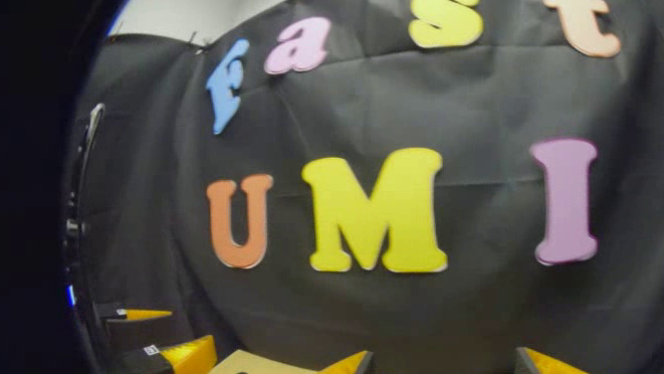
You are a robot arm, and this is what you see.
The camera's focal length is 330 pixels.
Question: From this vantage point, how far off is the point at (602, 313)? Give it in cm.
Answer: 53.7 cm

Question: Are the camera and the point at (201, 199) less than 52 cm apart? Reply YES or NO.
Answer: NO

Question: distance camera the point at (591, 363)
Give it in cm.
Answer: 52.5 cm

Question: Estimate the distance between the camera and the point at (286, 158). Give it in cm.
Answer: 94.2 cm

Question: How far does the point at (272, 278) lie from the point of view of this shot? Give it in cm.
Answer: 95.2 cm

